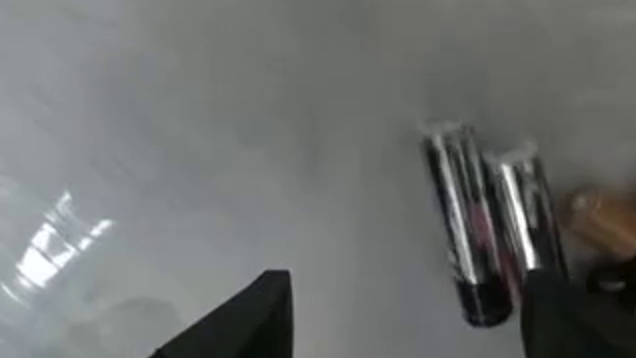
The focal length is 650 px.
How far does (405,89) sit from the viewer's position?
0.386ft

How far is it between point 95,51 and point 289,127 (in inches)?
1.50

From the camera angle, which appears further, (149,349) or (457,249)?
(149,349)

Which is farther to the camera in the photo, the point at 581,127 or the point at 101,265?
the point at 101,265

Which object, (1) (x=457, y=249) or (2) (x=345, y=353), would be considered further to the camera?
(2) (x=345, y=353)

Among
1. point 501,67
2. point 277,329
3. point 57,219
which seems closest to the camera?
point 277,329

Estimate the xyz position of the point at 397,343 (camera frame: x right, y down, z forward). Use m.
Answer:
(0.018, 0.037, 0.143)

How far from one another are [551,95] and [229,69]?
59 millimetres

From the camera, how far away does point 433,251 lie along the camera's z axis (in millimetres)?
132

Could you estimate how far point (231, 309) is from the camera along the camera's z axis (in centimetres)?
8.5

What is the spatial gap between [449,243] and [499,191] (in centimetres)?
1.4

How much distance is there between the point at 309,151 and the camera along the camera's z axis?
12.5 cm

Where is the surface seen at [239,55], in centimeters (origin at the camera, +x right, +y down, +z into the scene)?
(-1.4, -2.3, 11.9)

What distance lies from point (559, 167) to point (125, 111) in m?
0.084

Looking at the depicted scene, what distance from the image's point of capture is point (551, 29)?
110 mm

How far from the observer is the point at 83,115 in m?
0.128

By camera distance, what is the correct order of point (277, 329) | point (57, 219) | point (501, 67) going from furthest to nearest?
1. point (57, 219)
2. point (501, 67)
3. point (277, 329)

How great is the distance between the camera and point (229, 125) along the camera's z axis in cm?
12.5

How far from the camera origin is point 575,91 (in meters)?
0.114

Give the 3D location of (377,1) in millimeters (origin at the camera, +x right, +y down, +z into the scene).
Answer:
(10, -31, 112)

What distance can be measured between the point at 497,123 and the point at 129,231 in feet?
0.258

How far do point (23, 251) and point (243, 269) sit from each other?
0.049 metres

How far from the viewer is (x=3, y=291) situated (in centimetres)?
15.0
